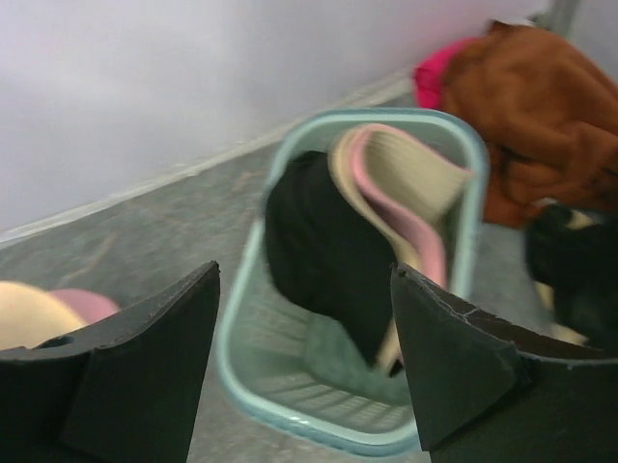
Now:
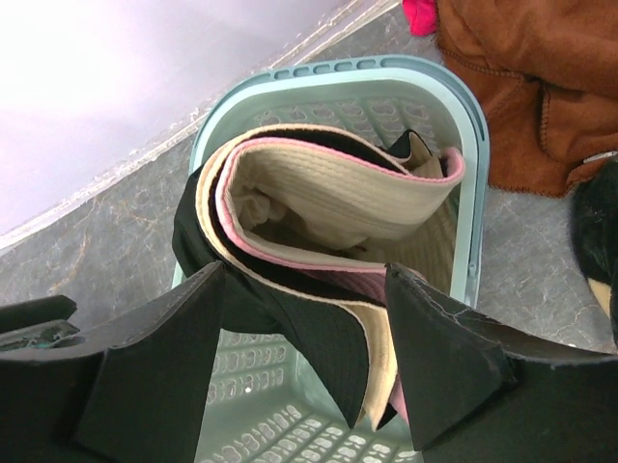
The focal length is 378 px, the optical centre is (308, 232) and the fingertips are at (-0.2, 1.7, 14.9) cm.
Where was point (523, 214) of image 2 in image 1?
[492, 239]
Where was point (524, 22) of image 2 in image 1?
[498, 111]
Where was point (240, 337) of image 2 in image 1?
[282, 301]
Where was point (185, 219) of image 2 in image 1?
[287, 190]
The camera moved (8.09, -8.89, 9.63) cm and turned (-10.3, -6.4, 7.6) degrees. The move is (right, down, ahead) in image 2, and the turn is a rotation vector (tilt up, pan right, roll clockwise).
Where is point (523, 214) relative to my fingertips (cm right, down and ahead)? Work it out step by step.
In image 1: (492, 239)
Lens distortion: small
Corrected for the turn = (492, 239) rotated by (10.3, 6.4, -7.6) degrees = (546, 139)
Shift in y = 139 − 214 = -75 px
Pixels from centre = 139 − 232 = -93 px
Depth = (focal length × move down − pixels from centre × move ahead) ÷ shift = (378 × (-8.89) − (-93) × 9.63) ÷ (-75) = (-3360.42 − (-895.59)) ÷ (-75) = -2464.83 ÷ (-75) = 32.9 cm
Right of the camera ≈ 19.0 cm
Down from the camera ≈ -1.6 cm
Offset = (right, down, depth) − fingertips = (19.0, -1.6, 32.9) − (-0.2, 1.7, 14.9) = (19.2, -3.3, 18.0) cm
Is that point where the fingertips would close? no
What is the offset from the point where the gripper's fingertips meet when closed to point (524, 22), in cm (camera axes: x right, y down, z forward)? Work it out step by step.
In image 1: (498, 111)
Lens distortion: small
Corrected for the turn = (498, 111) rotated by (10.3, 6.4, -7.6) degrees = (549, -13)
Shift in y = -13 − 22 = -35 px
Pixels from centre = -13 − 232 = -245 px
Depth = (focal length × move down − pixels from centre × move ahead) ÷ shift = (378 × (-8.89) − (-245) × 9.63) ÷ (-35) = (-3360.42 − (-2359.35)) ÷ (-35) = -1001.07 ÷ (-35) = 28.6 cm
Right of the camera ≈ 16.6 cm
Down from the camera ≈ -16.1 cm
Offset = (right, down, depth) − fingertips = (16.6, -16.1, 28.6) − (-0.2, 1.7, 14.9) = (16.8, -17.8, 13.7) cm
Is that point where the fingertips would close? no
